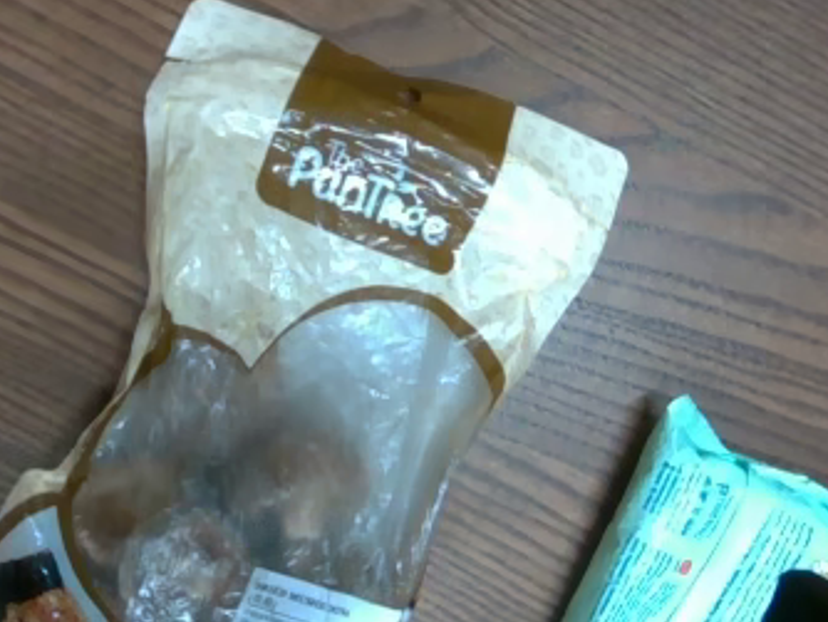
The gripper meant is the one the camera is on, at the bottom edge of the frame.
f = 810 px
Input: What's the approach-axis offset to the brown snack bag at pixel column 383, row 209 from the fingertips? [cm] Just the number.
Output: 17.1
